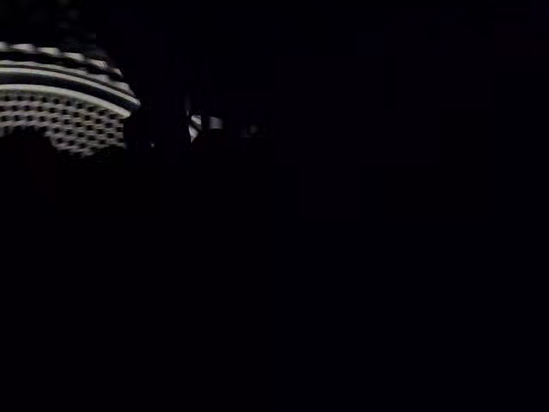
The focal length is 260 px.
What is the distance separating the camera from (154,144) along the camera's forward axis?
68mm

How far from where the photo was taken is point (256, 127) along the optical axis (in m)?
0.067

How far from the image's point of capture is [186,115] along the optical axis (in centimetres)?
7.3
